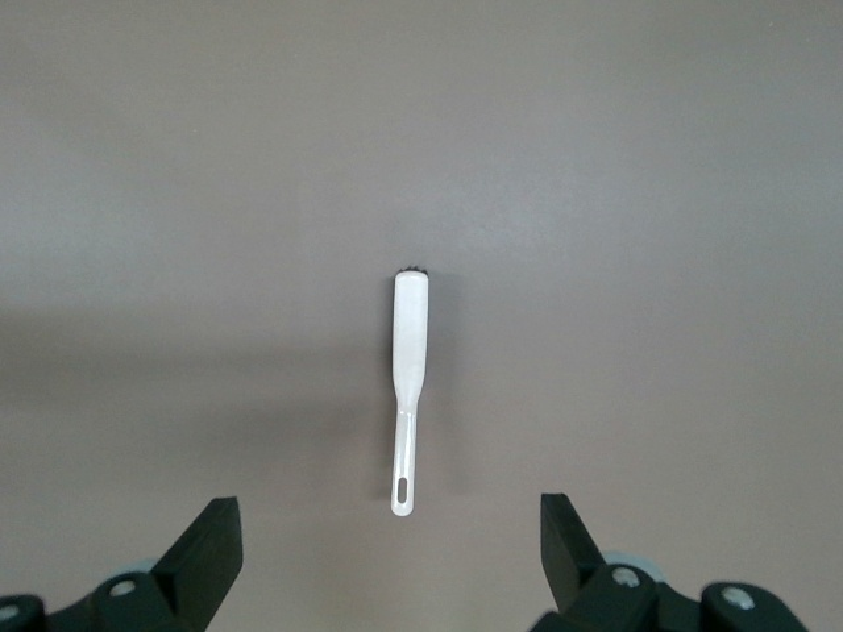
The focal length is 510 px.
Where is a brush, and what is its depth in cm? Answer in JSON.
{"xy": [411, 356], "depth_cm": 59.4}
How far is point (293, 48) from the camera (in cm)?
60.0
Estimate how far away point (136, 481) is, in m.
0.655
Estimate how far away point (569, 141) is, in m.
0.610
